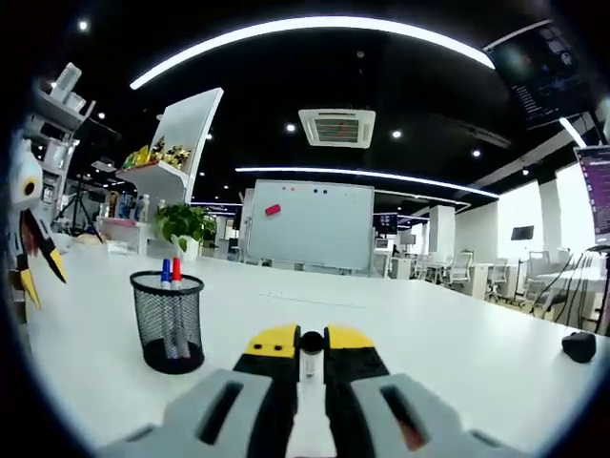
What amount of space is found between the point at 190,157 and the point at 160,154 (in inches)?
10.80

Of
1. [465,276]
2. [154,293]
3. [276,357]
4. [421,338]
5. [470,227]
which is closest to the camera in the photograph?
[276,357]

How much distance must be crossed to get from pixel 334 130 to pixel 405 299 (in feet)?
8.124

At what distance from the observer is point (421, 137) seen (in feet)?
9.067

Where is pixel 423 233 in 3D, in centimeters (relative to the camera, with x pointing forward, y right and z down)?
(614.2, 367.9, 12.7)

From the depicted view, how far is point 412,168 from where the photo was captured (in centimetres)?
380.4

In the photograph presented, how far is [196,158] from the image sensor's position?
117.8 centimetres

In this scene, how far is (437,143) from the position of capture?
280.8 cm

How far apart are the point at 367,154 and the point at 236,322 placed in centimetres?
379.8

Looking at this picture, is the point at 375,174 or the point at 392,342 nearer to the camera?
the point at 392,342

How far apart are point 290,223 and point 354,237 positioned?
458mm

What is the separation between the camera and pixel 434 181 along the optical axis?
392.9 cm

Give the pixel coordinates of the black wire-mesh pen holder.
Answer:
(169, 322)

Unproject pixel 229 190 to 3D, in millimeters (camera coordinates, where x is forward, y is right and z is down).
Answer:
(5360, -2499, -1134)

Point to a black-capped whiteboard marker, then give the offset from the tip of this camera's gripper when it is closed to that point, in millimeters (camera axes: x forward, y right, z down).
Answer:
(311, 349), offset (-27, -14, 13)

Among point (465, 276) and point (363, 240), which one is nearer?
point (363, 240)

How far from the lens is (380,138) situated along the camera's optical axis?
3029mm

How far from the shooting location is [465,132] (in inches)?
90.26

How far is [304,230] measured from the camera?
140.7cm

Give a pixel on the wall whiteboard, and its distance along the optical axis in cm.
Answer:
[310,225], 140.6 cm
